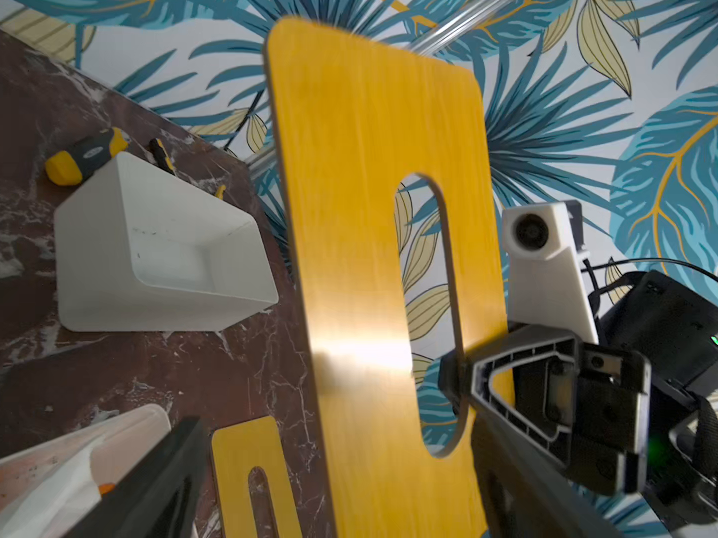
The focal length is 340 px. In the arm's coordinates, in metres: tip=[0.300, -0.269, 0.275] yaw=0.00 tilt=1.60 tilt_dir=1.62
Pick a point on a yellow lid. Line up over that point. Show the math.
Yellow lid: pixel (357, 354)
Where the gripper would land: below the image
Gap right in the image ~ 0.001 m
Gap up in the image ~ 0.023 m
Image right, in the arm's axes = (cos(yaw), sin(yaw)) = (cos(0.00), sin(0.00)) = (1.000, 0.000)
Image up, in the arm's axes = (-sin(yaw), cos(yaw)) = (0.000, 1.000)
Move = gap right * image right + gap up * image up = 0.001 * (1.000, 0.000) + 0.023 * (0.000, 1.000) = (0.001, 0.023) m
New position = tip + move = (0.300, -0.269) + (0.001, 0.023) = (0.301, -0.246) m
Length of the move = sqrt(0.001**2 + 0.023**2) = 0.023 m
Lined up to begin with (within 0.02 m)? 0.023 >= 0.02, so no
